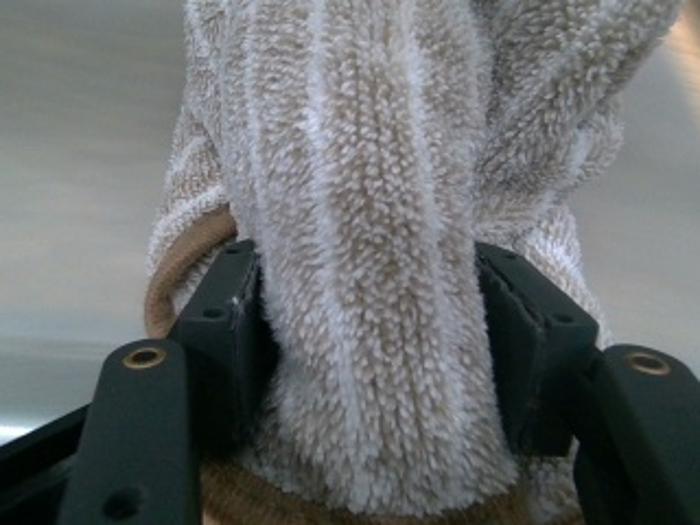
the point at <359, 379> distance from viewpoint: 7.3 centimetres.
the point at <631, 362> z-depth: 6.8 centimetres.
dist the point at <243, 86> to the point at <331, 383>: 5.4 centimetres.
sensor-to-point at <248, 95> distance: 8.3 centimetres.
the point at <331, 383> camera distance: 7.4 centimetres.
